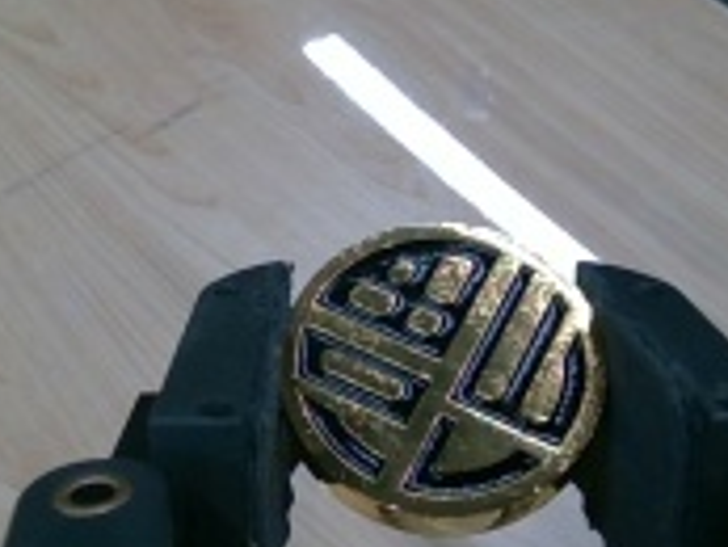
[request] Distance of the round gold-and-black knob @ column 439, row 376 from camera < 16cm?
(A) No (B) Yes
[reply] (B)
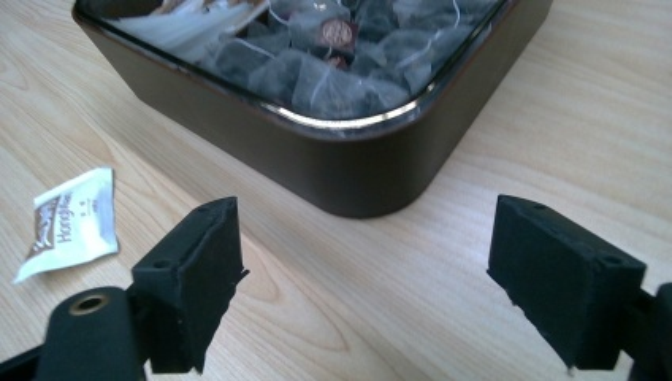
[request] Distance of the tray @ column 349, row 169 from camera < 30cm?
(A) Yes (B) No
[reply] (A)
